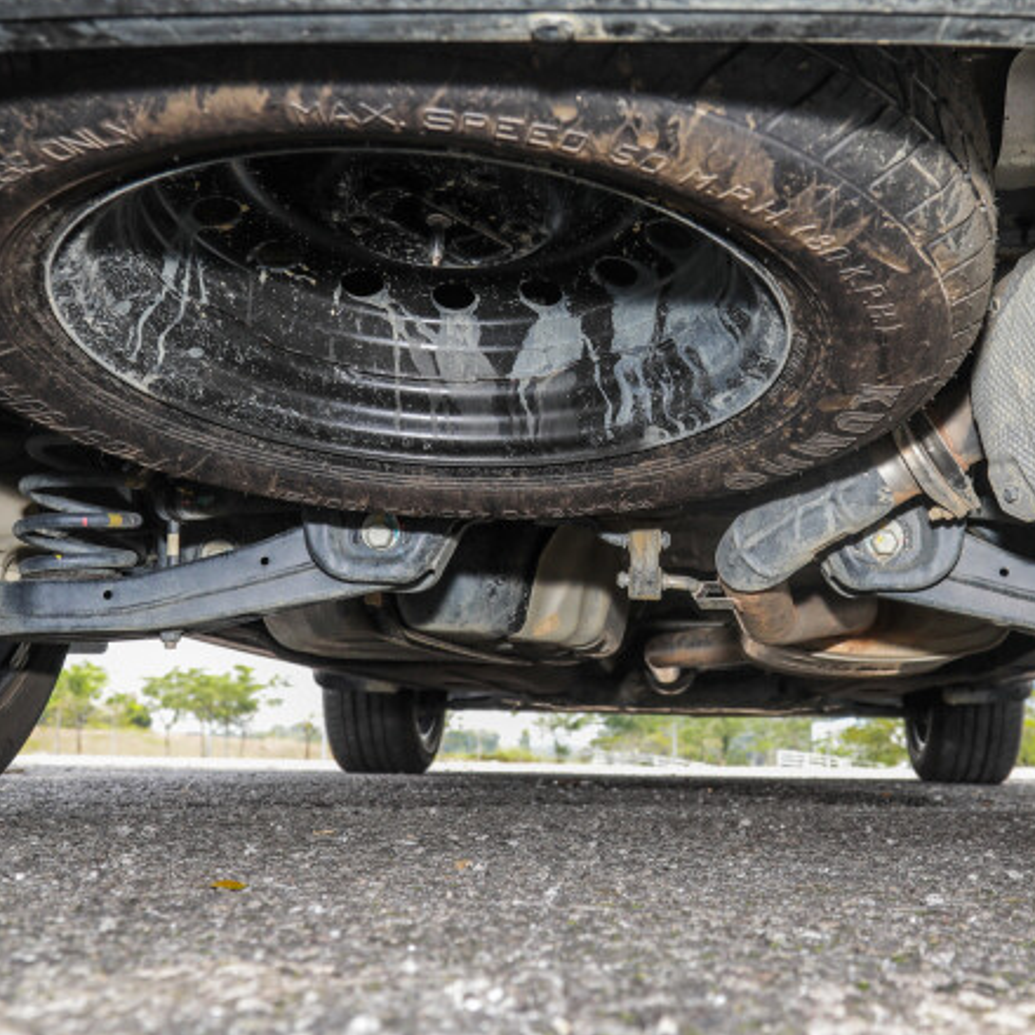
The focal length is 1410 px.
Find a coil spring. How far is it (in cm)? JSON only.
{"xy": [76, 513], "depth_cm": 113.6}
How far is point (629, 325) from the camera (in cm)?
91.0
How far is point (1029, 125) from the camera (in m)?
0.717
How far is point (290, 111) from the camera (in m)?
0.625
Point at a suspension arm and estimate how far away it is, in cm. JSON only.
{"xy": [149, 589], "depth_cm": 107.9}
